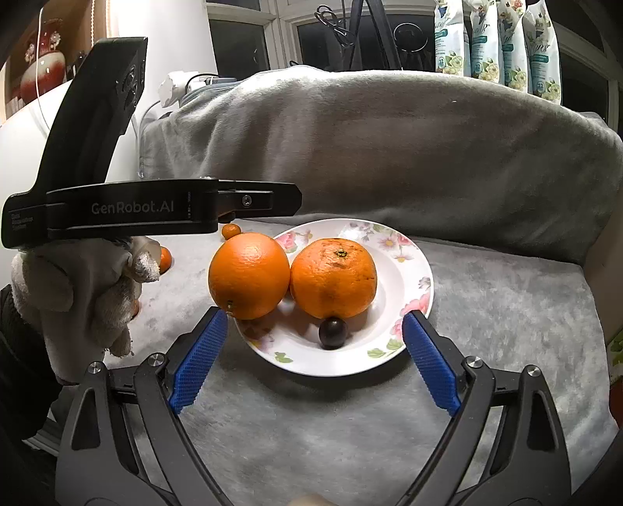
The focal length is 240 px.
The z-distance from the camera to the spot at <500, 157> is 18.0 centimetres.
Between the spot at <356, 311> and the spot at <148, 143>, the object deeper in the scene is the spot at <148, 143>.
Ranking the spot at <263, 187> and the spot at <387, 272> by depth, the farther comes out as the spot at <387, 272>.
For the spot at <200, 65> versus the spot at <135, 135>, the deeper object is the spot at <200, 65>.
